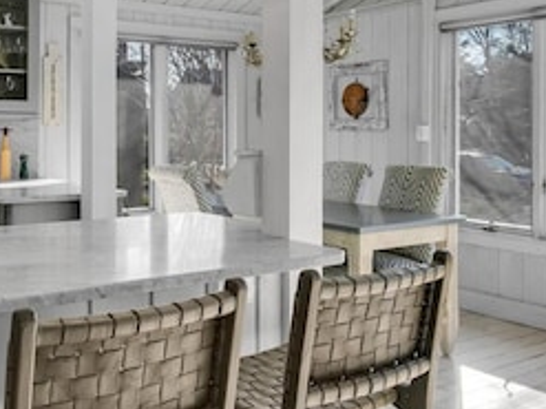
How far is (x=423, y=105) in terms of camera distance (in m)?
5.32

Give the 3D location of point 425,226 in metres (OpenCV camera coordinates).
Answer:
(0.81, 0.11, 3.93)

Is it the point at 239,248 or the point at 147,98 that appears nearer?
the point at 239,248

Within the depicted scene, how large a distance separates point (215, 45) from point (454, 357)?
3.32 m

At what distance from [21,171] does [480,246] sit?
333 cm

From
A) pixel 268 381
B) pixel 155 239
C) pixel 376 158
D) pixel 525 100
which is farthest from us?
pixel 376 158

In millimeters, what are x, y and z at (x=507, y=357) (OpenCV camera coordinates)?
(1293, 836, 4184)

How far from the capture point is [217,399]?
1378mm

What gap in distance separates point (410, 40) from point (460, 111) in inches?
27.3

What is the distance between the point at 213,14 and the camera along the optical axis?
19.6 feet

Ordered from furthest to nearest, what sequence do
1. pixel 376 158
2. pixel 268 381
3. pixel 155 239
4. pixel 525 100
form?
pixel 376 158 → pixel 525 100 → pixel 155 239 → pixel 268 381

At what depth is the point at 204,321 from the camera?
1295 millimetres

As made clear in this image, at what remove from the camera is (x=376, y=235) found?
375 cm

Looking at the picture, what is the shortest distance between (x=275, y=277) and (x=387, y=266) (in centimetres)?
213

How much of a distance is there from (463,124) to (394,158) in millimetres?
614

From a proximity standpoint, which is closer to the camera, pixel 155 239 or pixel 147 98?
pixel 155 239

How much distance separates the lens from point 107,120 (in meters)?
3.55

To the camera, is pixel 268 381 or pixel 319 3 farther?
pixel 319 3

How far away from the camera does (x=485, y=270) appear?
5068mm

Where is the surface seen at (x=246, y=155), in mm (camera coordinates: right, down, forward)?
(-105, -187, 2619)

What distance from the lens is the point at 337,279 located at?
150 cm

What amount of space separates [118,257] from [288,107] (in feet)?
2.37

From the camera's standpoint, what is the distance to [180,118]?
597 centimetres
